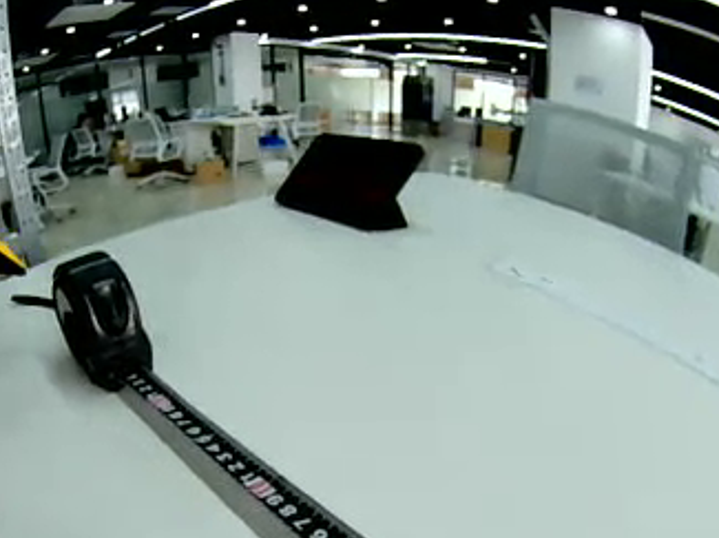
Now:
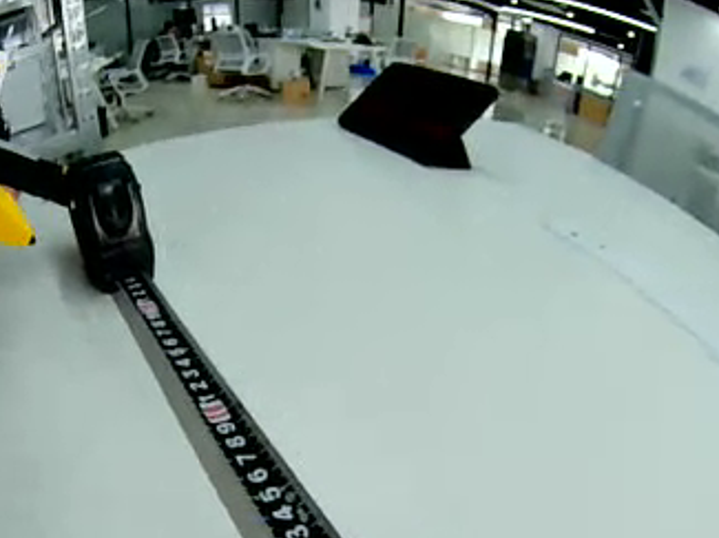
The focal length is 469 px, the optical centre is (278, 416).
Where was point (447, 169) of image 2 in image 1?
[387, 230]
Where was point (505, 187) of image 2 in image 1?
[445, 238]
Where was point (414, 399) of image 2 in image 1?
[425, 445]
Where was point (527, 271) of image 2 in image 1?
[485, 313]
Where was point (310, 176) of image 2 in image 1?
[268, 256]
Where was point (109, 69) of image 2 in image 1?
[31, 169]
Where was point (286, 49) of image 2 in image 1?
[197, 130]
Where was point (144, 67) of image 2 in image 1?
[64, 163]
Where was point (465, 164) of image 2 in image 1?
[403, 223]
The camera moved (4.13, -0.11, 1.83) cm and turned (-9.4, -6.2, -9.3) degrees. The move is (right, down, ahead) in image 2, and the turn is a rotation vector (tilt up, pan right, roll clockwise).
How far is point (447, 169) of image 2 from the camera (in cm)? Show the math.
Match in image 1: (387, 230)
Lens distortion: too large to triangulate
Depth by eye ≈ 46.5 cm
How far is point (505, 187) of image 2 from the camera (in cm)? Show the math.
Match in image 1: (445, 238)
Lens distortion: too large to triangulate
Depth by eye ≈ 44.0 cm
